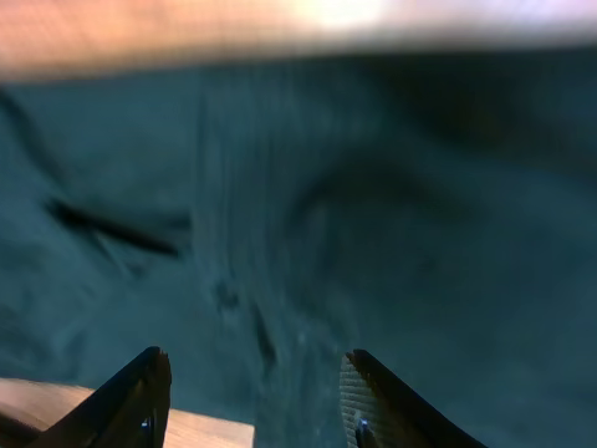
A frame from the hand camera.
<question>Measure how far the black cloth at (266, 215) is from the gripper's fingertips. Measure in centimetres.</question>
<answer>About 10.7 centimeters</answer>
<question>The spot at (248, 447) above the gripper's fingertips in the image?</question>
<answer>No</answer>
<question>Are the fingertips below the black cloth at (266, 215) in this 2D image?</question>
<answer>Yes</answer>
